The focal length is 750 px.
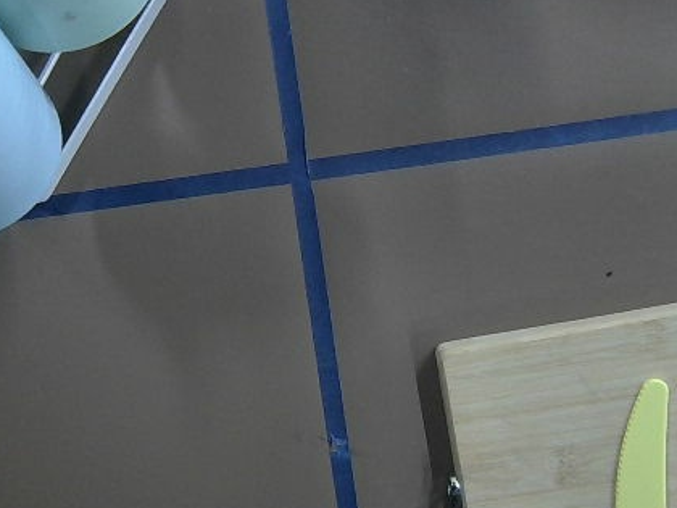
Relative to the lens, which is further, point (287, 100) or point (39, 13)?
point (287, 100)

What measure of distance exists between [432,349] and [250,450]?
102 millimetres

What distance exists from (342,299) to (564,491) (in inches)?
5.37

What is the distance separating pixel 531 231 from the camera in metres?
0.35

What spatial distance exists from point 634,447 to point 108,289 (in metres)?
0.26

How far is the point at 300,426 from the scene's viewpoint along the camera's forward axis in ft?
1.19

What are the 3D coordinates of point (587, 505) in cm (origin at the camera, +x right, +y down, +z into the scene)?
(11.6, 11.7, 35.2)

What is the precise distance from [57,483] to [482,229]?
0.24 metres

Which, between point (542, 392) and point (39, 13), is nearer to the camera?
point (39, 13)

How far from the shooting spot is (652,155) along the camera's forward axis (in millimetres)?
349

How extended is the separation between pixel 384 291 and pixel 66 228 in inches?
6.11

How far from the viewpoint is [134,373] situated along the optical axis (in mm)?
362

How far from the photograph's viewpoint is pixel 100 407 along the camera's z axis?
1.195 ft

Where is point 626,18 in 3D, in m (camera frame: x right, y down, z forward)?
(0.131, -0.107, 0.344)

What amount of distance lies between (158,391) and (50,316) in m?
0.06

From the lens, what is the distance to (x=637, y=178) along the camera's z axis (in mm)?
350

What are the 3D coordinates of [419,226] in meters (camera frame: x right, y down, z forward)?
(0.038, -0.013, 0.354)

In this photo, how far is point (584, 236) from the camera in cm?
35.3

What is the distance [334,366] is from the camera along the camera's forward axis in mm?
361

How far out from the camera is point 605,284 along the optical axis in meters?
0.35

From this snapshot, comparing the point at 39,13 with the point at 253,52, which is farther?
the point at 253,52
